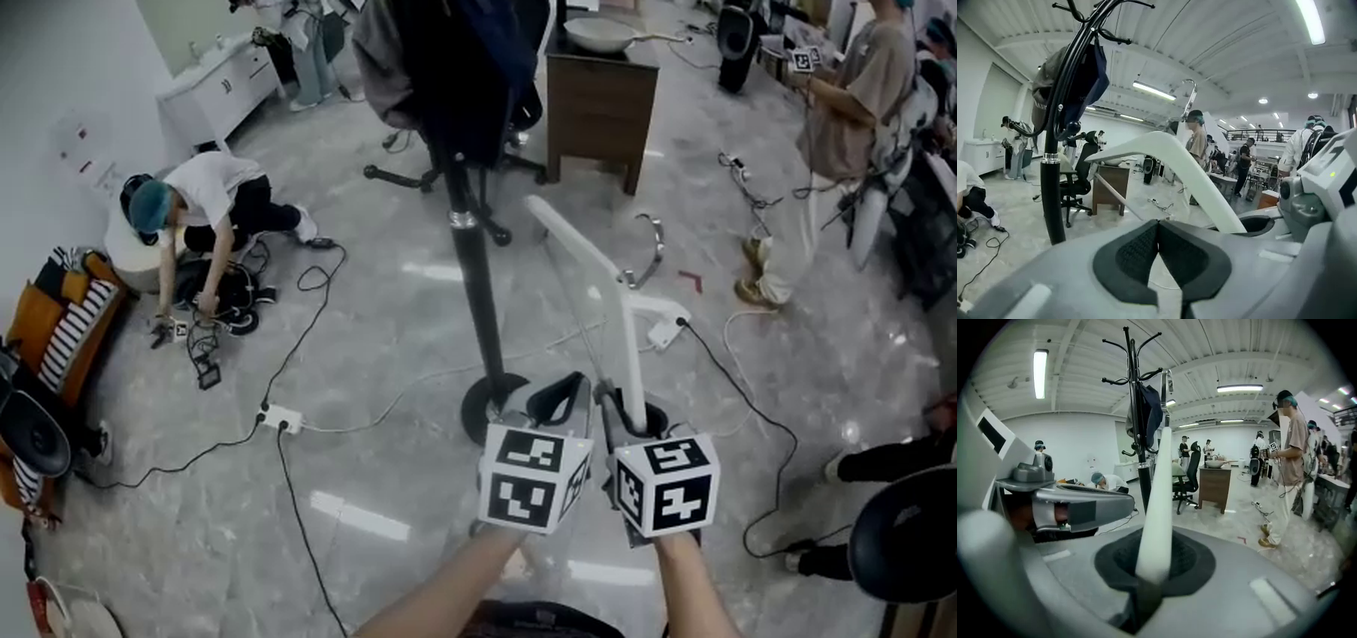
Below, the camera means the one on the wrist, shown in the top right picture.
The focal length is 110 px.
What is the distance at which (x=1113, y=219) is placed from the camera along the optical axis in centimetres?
150.6

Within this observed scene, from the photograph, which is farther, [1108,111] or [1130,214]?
[1108,111]

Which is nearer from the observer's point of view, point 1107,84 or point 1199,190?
point 1199,190

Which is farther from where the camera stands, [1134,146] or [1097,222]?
[1097,222]

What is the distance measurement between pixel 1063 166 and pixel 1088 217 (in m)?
0.818

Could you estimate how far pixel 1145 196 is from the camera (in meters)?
2.617

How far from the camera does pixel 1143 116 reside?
16.541 feet

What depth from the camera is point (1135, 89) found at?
11.207ft

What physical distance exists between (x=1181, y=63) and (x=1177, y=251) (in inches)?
112.94

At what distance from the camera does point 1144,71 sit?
8.006 feet

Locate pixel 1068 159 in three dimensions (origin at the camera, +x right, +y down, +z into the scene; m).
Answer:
(-1.331, -0.009, 1.454)

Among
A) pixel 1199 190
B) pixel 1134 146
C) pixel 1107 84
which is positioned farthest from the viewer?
pixel 1107 84

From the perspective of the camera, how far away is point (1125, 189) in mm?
1587

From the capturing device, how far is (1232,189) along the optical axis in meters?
2.360

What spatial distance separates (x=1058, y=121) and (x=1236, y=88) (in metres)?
3.396

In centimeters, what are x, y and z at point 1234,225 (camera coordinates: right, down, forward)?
(8.0, 6.7, 9.3)

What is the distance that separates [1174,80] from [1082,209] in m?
3.407

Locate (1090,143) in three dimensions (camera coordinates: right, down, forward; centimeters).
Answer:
(-95.3, -22.8, 148.2)

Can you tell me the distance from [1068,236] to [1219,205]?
160.3 centimetres

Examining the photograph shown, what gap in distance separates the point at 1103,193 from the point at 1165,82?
3.056 m

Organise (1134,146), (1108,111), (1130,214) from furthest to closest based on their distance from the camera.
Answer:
1. (1108,111)
2. (1130,214)
3. (1134,146)

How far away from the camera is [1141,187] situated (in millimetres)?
3142

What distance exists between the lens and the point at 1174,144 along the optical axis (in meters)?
0.148
